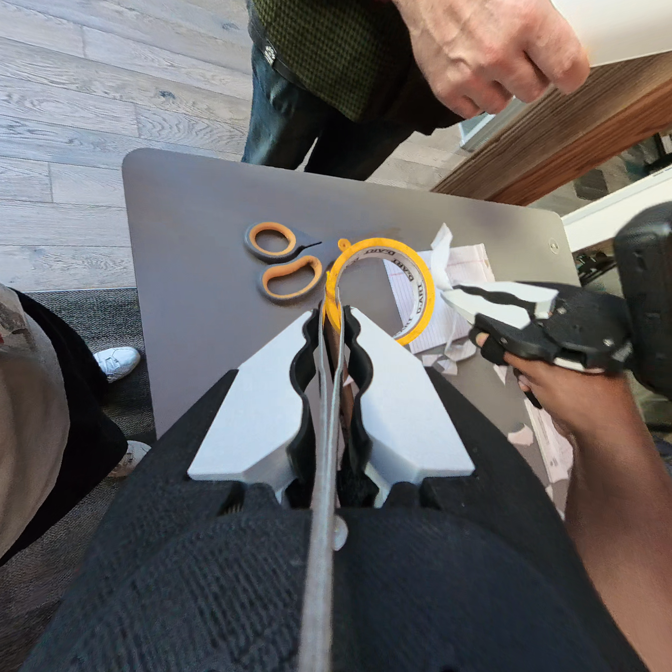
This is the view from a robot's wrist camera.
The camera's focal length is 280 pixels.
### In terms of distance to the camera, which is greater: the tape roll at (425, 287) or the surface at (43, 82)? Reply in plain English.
Of the tape roll at (425, 287) and the surface at (43, 82), the camera is farther from the surface at (43, 82).

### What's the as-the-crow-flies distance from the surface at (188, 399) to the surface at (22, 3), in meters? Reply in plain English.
The 3D distance between the surface at (188, 399) and the surface at (22, 3) comes to 1.948 m.

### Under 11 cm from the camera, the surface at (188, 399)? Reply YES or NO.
NO

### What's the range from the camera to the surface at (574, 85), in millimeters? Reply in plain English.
Relative to the camera, the surface at (574, 85) sits at a depth of 203 mm.

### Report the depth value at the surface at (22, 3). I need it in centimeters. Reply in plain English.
Relative to the camera, the surface at (22, 3) sits at a depth of 110.1 cm.

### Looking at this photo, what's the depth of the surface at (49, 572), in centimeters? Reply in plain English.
From where the picture was taken, the surface at (49, 572) is about 87.3 cm away.

